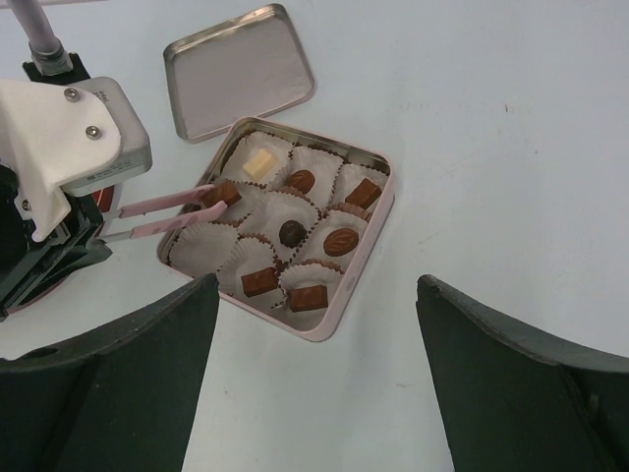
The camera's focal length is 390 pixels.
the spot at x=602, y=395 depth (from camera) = 0.051 meters.
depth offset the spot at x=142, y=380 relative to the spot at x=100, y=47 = -0.500 meters.
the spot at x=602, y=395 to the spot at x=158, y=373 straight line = 0.091 meters.
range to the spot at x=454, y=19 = 0.474 meters.
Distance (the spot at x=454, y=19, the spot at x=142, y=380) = 0.535 meters.
